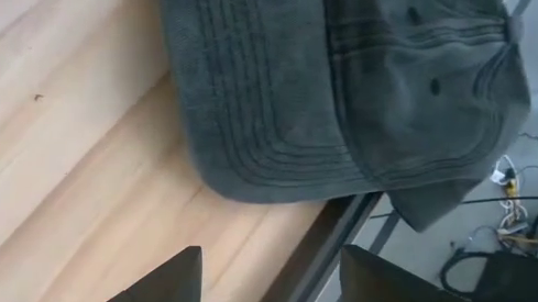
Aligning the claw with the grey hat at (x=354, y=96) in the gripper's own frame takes 0.04 m right and 0.04 m up.
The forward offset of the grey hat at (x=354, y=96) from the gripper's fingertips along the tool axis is 0.07 m.
